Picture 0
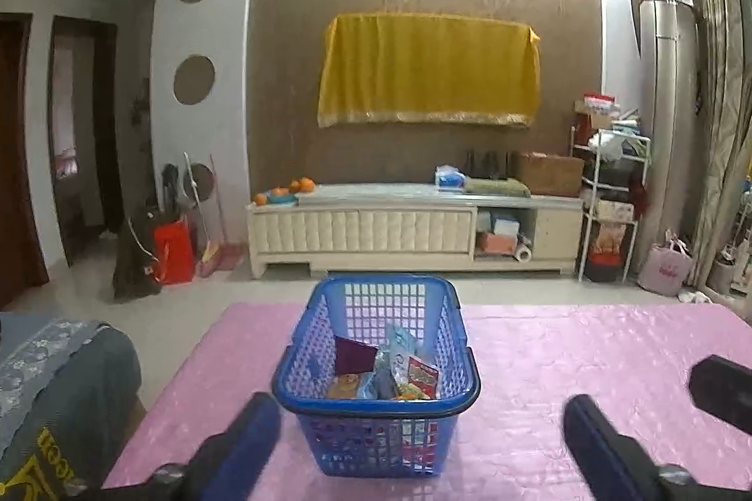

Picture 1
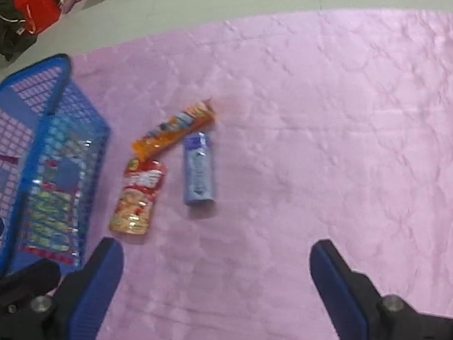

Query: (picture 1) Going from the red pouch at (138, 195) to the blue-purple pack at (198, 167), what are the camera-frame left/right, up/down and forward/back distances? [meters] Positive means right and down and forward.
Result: [+0.07, -0.03, -0.01]
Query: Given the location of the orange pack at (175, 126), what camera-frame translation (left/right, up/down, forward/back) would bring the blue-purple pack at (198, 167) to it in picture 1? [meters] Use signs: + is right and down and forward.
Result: [-0.03, -0.05, +0.03]
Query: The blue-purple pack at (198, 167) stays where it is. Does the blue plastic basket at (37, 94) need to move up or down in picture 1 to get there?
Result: down
